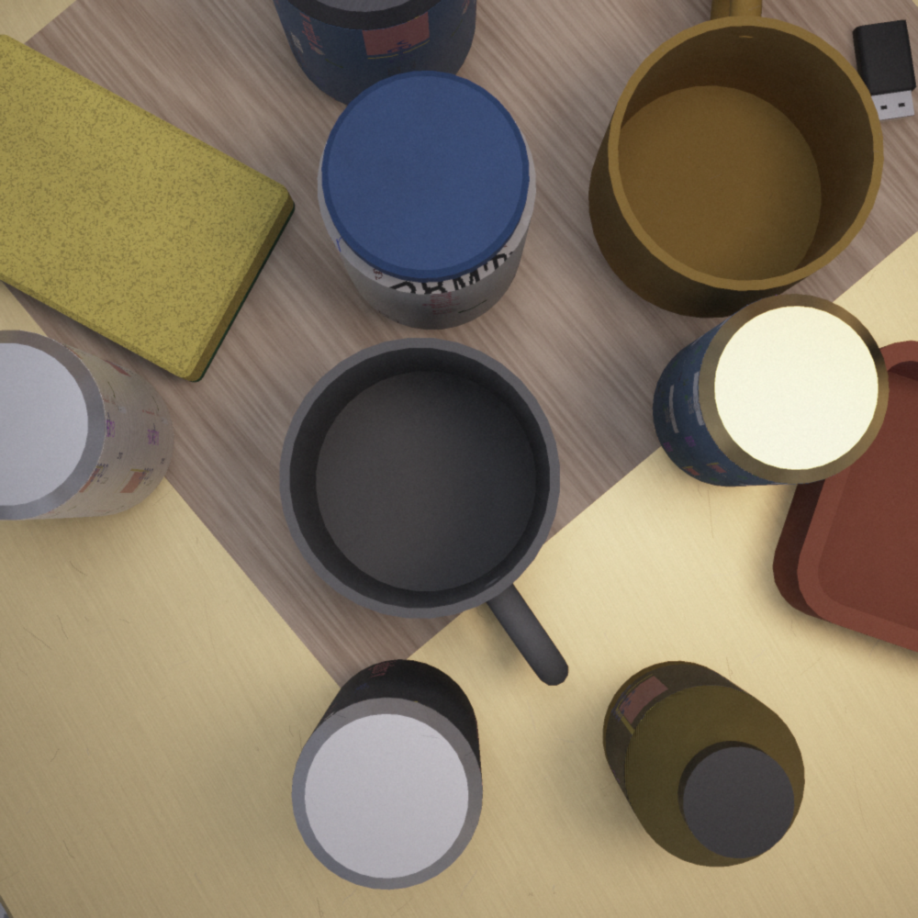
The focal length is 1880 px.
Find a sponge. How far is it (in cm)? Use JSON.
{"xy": [127, 216], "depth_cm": 62.5}
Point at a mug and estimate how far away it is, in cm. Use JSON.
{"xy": [425, 486], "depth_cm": 64.9}
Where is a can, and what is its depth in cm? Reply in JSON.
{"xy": [75, 431], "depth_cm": 52.0}
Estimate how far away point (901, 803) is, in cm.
65.1
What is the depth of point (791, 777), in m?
0.538
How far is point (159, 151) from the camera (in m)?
0.625
